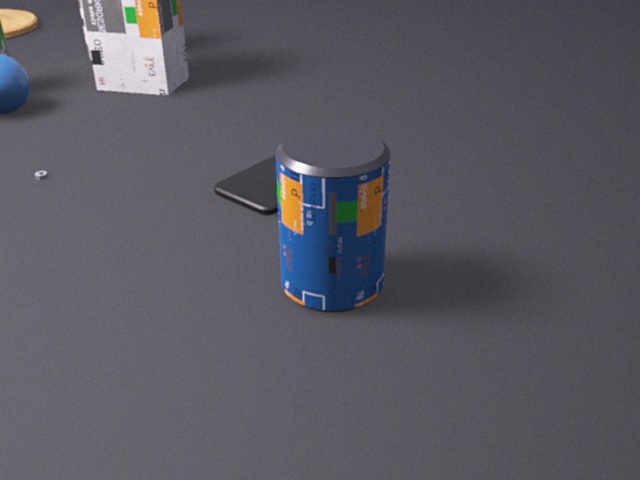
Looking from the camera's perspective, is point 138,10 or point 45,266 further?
point 138,10

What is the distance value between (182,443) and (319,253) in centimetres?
14.5

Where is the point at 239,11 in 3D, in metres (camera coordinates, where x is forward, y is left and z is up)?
(1.198, 0.139, 0.395)

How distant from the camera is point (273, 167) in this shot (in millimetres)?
654

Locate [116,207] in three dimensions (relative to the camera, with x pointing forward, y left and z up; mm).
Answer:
(607, 178, 28)

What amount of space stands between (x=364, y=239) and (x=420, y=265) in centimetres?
9.4

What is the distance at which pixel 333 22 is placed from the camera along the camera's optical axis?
1.13 metres

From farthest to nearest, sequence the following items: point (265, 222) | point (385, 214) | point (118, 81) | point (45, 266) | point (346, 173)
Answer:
1. point (118, 81)
2. point (265, 222)
3. point (45, 266)
4. point (385, 214)
5. point (346, 173)

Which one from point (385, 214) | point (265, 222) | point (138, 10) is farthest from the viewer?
point (138, 10)

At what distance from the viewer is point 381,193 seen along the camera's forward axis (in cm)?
44.3

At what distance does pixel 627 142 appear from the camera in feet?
2.36

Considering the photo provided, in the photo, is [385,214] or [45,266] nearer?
[385,214]

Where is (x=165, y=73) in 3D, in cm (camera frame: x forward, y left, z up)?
(83.0, 18.5, 19.9)

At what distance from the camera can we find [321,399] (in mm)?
408

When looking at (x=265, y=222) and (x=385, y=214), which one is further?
(x=265, y=222)

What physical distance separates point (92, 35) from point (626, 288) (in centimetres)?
65.1

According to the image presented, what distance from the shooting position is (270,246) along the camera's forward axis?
55.1 centimetres

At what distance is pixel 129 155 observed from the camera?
698 millimetres

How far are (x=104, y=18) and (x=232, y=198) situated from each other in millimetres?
347

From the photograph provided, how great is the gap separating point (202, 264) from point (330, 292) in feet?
0.39

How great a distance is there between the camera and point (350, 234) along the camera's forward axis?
17.41 inches

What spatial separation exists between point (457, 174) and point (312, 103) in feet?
0.77

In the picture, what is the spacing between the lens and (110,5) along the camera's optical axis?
2.625ft
